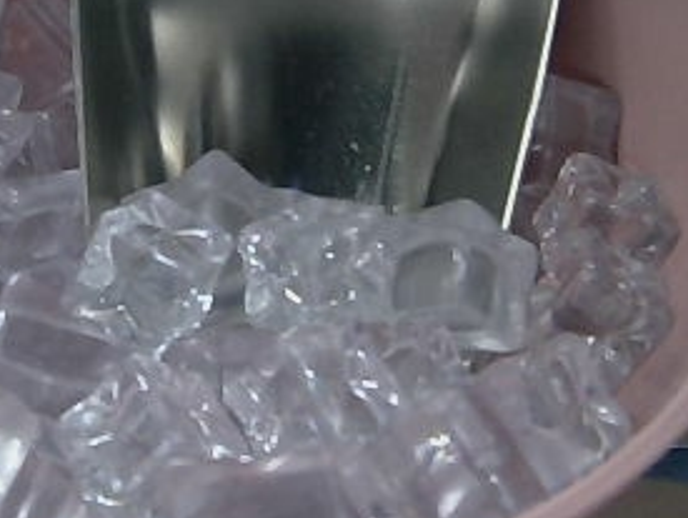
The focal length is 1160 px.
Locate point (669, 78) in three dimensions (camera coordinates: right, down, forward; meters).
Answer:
(0.062, -0.035, 0.230)

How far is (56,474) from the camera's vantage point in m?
0.17

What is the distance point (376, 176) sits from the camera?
22.6 centimetres

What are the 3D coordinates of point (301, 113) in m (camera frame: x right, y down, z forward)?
(-0.008, -0.028, 0.224)

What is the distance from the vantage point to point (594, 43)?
246 millimetres

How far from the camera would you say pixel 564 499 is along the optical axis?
0.16 meters

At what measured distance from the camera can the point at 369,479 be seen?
172mm

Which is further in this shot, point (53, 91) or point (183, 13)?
point (53, 91)

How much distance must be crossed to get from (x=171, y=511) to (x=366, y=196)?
0.08m

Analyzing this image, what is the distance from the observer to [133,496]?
0.554ft

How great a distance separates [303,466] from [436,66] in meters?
0.09

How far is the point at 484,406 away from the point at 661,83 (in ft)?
0.27

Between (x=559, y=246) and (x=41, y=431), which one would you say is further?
(x=559, y=246)

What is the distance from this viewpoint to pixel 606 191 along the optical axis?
0.745 ft

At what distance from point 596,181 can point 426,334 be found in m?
0.06

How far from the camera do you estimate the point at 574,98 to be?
24.1 centimetres

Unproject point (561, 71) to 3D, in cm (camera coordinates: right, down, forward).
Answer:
(4.6, -4.0, 25.2)

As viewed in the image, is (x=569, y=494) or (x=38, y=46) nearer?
(x=569, y=494)

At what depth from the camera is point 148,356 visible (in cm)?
18.7

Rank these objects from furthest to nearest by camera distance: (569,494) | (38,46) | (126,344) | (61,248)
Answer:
1. (38,46)
2. (61,248)
3. (126,344)
4. (569,494)

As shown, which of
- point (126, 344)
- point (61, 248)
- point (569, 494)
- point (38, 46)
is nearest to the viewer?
point (569, 494)

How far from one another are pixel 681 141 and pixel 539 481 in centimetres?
8.0

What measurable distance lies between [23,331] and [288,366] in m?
0.04
